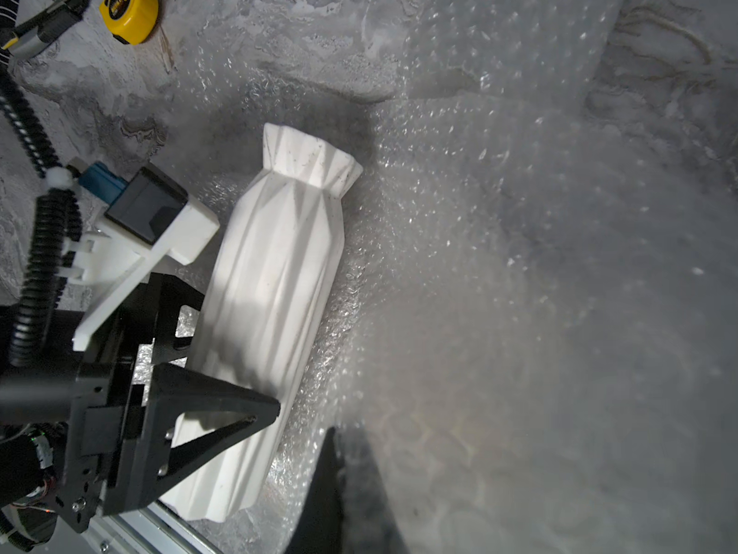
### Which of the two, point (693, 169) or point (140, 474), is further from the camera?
I think point (693, 169).

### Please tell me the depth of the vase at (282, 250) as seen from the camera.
Somewhere near 18.3 centimetres.

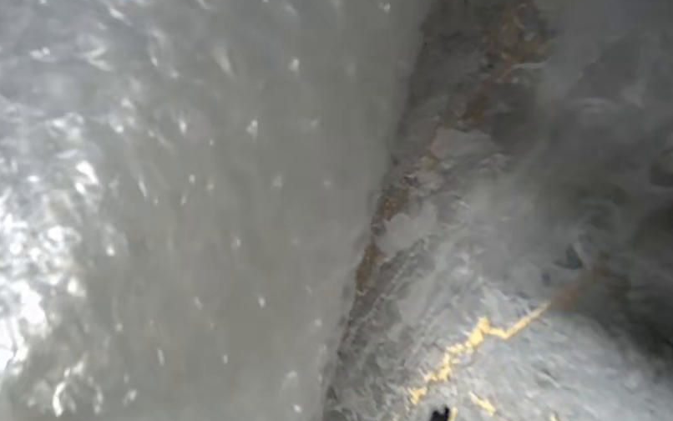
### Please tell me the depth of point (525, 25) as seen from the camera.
Somewhere near 12.0 centimetres.

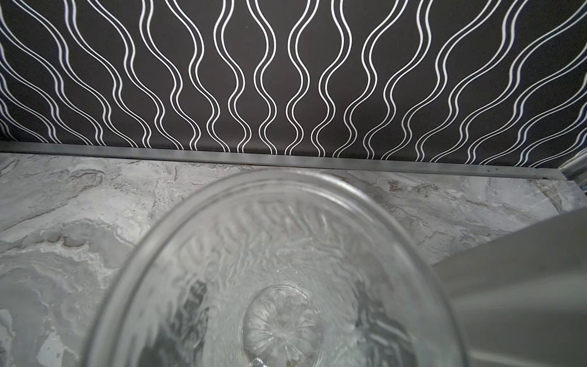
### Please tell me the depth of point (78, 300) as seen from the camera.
Somewhere near 21.4 centimetres.

